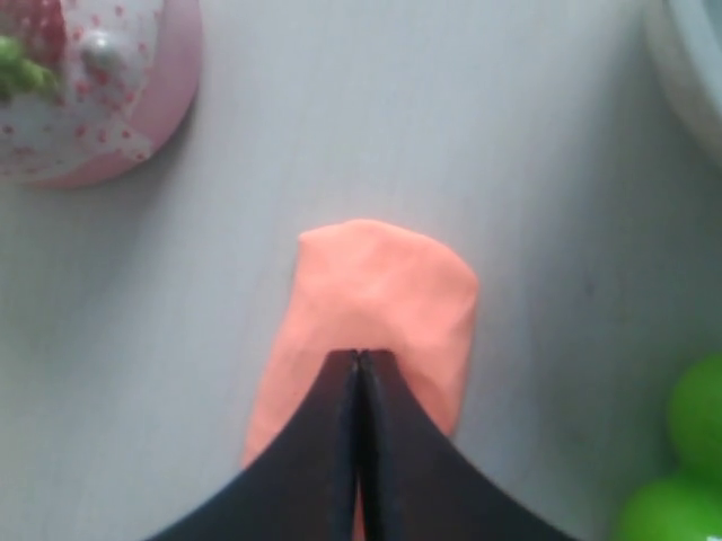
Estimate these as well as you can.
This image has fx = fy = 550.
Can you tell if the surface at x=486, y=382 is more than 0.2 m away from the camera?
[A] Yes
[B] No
[B]
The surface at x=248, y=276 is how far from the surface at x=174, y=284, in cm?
1.6 cm
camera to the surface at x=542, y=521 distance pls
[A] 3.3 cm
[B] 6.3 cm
[B]
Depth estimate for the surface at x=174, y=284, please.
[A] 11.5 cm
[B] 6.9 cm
[A]
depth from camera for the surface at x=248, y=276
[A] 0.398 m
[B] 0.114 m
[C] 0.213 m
[B]
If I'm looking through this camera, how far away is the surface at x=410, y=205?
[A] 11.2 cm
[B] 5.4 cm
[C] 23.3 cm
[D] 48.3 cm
[A]
